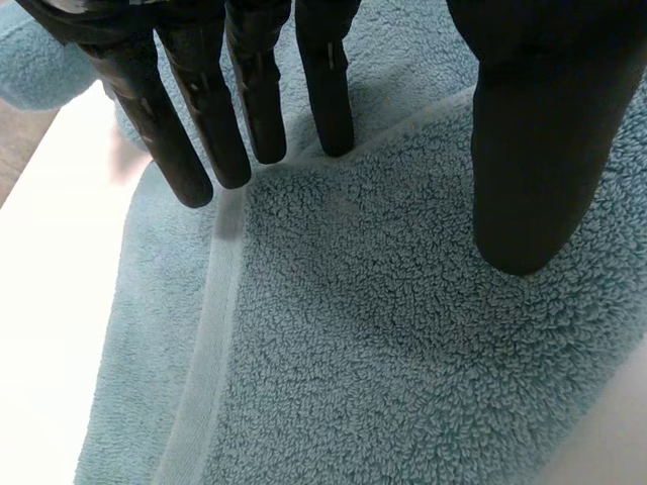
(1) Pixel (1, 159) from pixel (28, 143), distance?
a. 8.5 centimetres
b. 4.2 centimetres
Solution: b
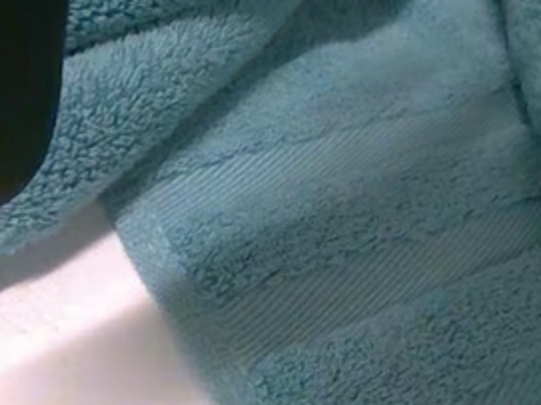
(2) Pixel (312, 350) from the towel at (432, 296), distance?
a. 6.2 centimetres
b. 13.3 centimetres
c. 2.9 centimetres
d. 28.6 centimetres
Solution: c
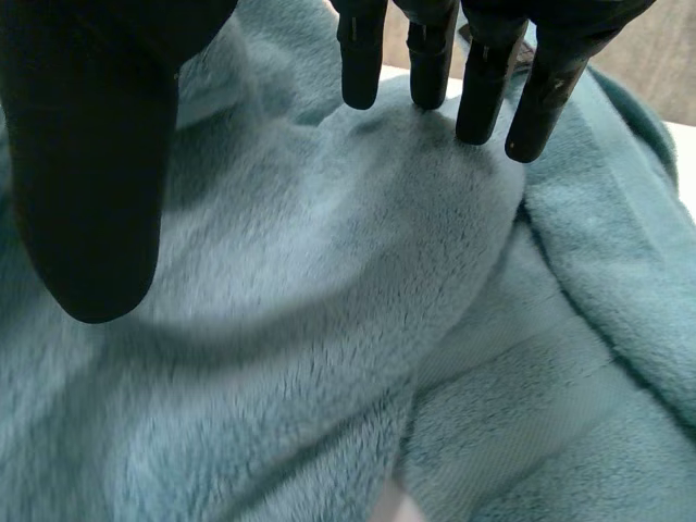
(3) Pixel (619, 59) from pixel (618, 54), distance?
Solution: 0.6 centimetres.
